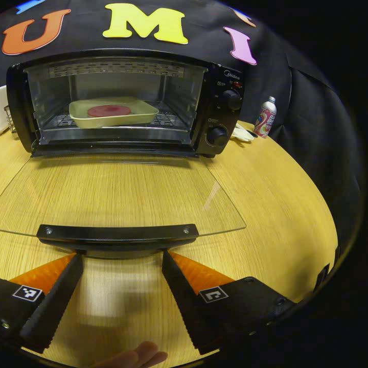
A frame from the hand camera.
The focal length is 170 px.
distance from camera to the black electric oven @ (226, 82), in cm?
19 centimetres
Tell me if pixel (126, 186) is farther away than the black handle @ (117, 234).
yes
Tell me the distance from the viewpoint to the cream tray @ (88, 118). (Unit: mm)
188 millimetres
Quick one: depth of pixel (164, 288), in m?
0.13 metres
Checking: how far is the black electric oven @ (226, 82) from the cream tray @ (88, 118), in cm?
21 centimetres
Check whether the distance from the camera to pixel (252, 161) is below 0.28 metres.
no
